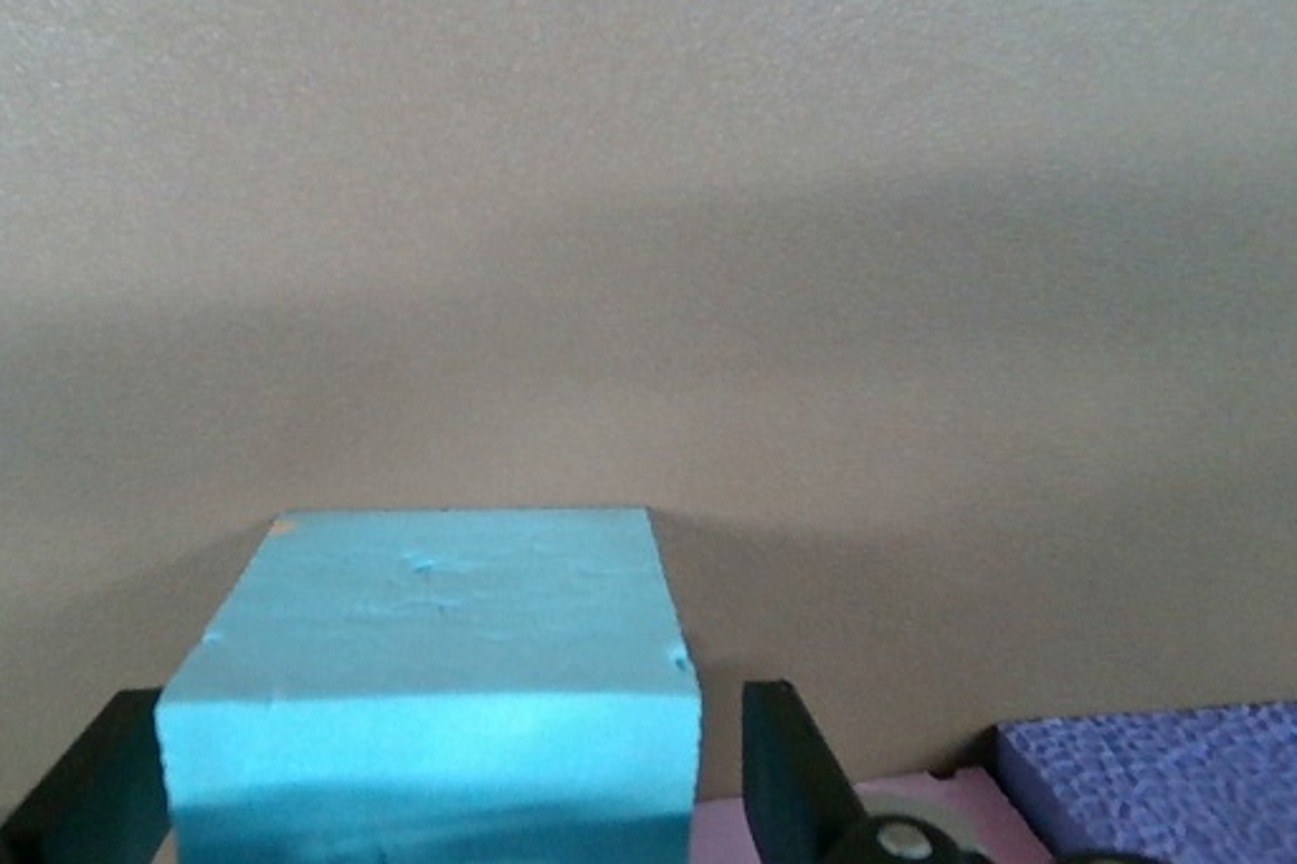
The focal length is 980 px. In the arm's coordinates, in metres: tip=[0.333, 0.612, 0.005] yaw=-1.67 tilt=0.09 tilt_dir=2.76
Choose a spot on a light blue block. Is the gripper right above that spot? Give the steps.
Light blue block: pixel (431, 718)
Going straight down, the gripper lands at: (460, 698)
Gap right in the image ≈ 0.001 m
Gap up in the image ≈ 0.028 m, after correcting for the viewing angle (in raw pixels, the point is below the landing spot)
Image right, in the arm's axes = (cos(yaw), sin(yaw)) = (cos(-1.67), sin(-1.67)) = (-0.099, -0.995)
Image up, in the arm's axes = (-sin(yaw), cos(yaw)) = (0.995, -0.099)
Move = gap right · image right + gap up · image up = 0.001 · (-0.099, -0.995) + 0.028 · (0.995, -0.099) = (0.028, -0.004) m
New position = tip + move = (0.333, 0.612) + (0.028, -0.004) = (0.361, 0.608) m
Distance to move = √(0.028² + (-0.004)²) = 0.028 m
Lined up (within 0.02 m)? 0.028 ≥ 0.02, so no
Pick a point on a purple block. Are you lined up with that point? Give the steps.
Purple block: pixel (1209, 791)
Going straight down, the gripper lands at: (460, 698)
Gap right in the image ≈ 0.121 m
Gap up in the image ≈ -0.012 m
Image right, in the arm's axes = (cos(yaw), sin(yaw)) = (cos(-1.67), sin(-1.67)) = (-0.099, -0.995)
Image up, in the arm's axes = (-sin(yaw), cos(yaw)) = (0.995, -0.099)
Move = gap right · image right + gap up · image up = 0.121 · (-0.099, -0.995) + (-0.012) · (0.995, -0.099) = (-0.024, -0.119) m
New position = tip + move = (0.333, 0.612) + (-0.024, -0.119) = (0.309, 0.493) m
Distance to move = √((-0.024)² + (-0.119)²) = 0.121 m
Lined up (within 0.02 m)? 0.121 ≥ 0.02, so no
